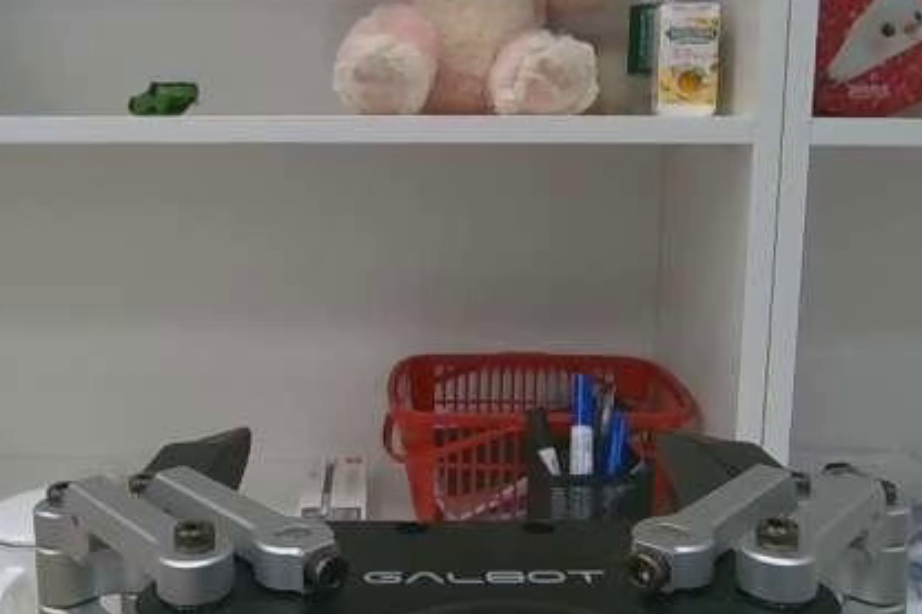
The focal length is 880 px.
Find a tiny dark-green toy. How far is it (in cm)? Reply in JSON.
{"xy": [162, 98], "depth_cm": 73.0}
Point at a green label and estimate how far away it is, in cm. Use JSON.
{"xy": [641, 41], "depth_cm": 68.9}
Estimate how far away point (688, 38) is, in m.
0.62
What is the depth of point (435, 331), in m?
0.87
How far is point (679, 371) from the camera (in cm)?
77.9
